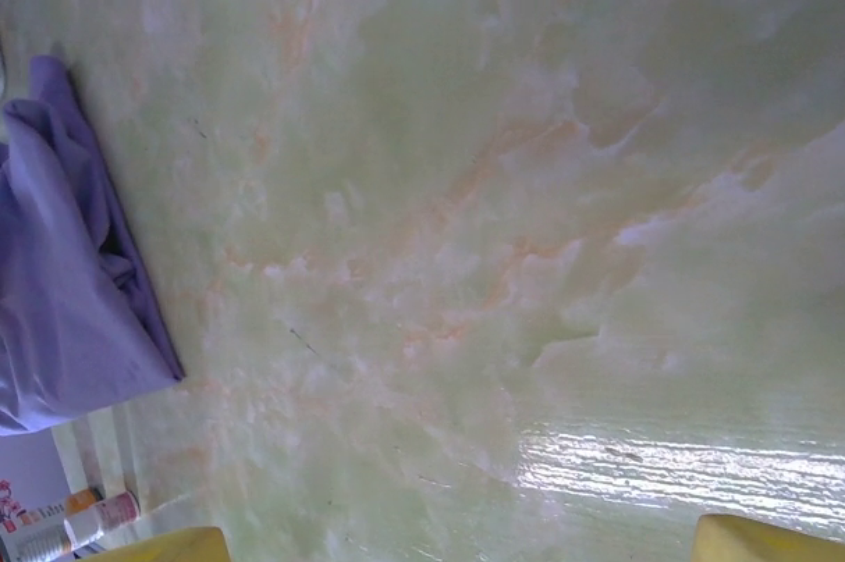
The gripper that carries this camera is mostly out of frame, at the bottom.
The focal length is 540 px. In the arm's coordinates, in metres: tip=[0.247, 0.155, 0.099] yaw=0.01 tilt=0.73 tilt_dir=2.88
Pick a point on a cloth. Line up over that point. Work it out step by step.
Cloth: pixel (85, 341)
Spot straight below the gripper: (651, 400)
Gap right in the image ≈ -0.356 m
Gap up in the image ≈ -0.027 m, ignoring height (the point only appears above the landing spot because of the viewpoint)
Image right, in the arm's axes = (cos(yaw), sin(yaw)) = (cos(0.01), sin(0.01)) = (1.000, 0.010)
Image up, in the arm's axes = (-sin(yaw), cos(yaw)) = (-0.010, 1.000)
Move = gap right × image right + gap up × image up = -0.356 × (1.000, 0.010) + (-0.027) × (-0.010, 1.000) = (-0.356, -0.031) m
Target = tip + move = (0.247, 0.155) + (-0.356, -0.031) = (-0.109, 0.124) m
Length of the move = √((-0.356)² + (-0.031)²) = 0.357 m
Lined up already (within 0.02 m)? 0.357 ≥ 0.02, so no
